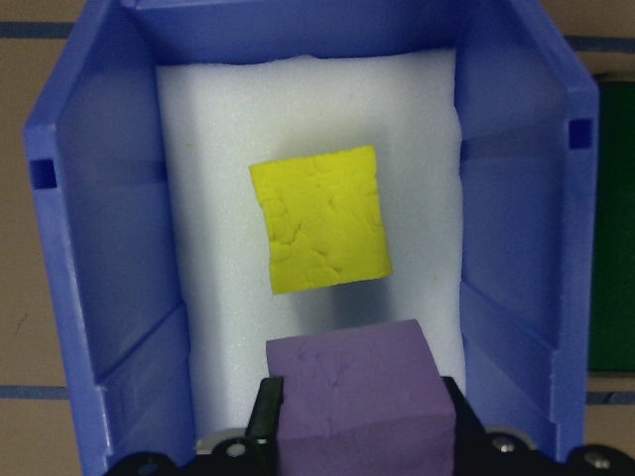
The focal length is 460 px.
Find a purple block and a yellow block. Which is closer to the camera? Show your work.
Purple block: pixel (356, 396), depth ≈ 14.0 cm
Yellow block: pixel (320, 218), depth ≈ 21.2 cm
Compare the depths: 14.0 < 21.2
Answer: purple block
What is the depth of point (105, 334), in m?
0.191
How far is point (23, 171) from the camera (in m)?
0.301
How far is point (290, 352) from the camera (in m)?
0.162
